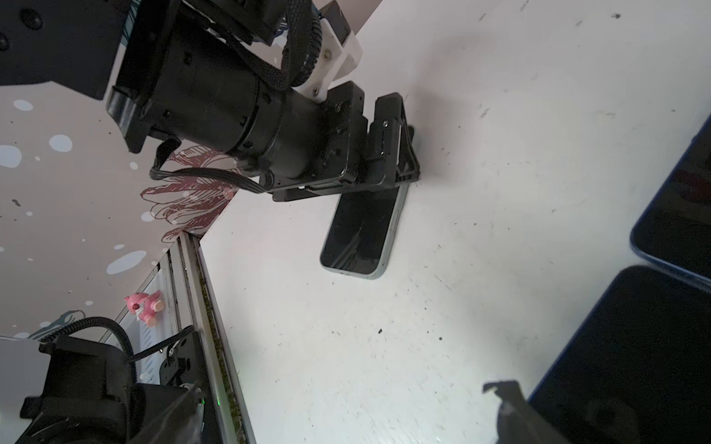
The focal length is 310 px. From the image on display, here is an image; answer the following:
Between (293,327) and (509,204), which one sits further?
(293,327)

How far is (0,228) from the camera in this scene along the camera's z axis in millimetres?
413

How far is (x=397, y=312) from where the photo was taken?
243 mm

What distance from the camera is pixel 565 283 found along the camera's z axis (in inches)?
7.43

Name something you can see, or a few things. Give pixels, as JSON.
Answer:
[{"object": "braided cable", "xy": [306, 37]}]

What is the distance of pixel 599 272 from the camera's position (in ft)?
0.597

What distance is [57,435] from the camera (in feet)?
0.692

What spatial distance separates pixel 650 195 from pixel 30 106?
24.45 inches

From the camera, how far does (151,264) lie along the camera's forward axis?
0.540 metres

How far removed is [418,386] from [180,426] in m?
0.167

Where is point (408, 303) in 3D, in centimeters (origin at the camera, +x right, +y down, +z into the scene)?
(4.2, 6.1, 24.0)

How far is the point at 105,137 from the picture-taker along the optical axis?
428 mm

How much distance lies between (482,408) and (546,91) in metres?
0.227

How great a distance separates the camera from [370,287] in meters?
0.267

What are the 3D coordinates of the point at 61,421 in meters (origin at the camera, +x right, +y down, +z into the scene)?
(-0.211, 0.134, 0.209)

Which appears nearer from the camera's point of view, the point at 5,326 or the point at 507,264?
the point at 507,264

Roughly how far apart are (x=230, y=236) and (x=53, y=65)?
33.9 cm
